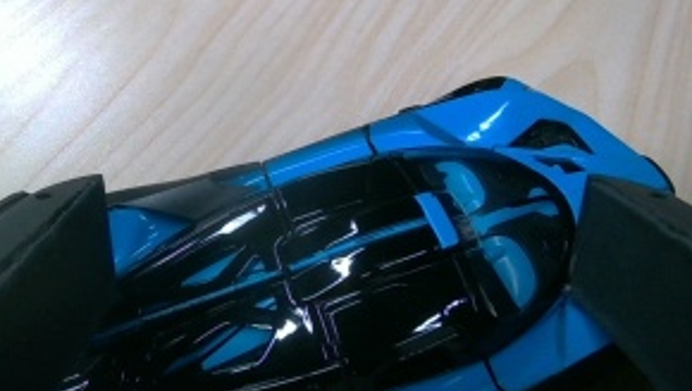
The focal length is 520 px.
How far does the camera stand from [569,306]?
0.322 ft

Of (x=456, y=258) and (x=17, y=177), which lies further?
(x=17, y=177)

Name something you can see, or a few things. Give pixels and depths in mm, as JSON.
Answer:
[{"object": "car", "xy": [347, 275], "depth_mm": 90}]

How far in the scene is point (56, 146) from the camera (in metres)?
0.14

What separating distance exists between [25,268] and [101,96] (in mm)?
105

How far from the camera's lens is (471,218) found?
0.352 feet

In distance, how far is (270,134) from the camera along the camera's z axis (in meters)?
0.15

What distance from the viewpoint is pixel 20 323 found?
0.196 feet

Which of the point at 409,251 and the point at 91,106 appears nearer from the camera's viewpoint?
the point at 409,251

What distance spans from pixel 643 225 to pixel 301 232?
53 mm

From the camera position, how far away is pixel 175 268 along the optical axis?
0.309ft

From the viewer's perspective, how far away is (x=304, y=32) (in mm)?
168

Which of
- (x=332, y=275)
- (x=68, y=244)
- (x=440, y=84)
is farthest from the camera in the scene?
(x=440, y=84)

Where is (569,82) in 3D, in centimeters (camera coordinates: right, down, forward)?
(6.7, -3.4, 16.2)

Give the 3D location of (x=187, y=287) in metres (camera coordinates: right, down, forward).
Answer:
(-0.029, 0.017, 0.092)

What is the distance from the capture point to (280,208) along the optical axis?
98 millimetres

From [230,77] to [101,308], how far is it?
96 millimetres

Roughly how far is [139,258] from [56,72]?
9.4 centimetres
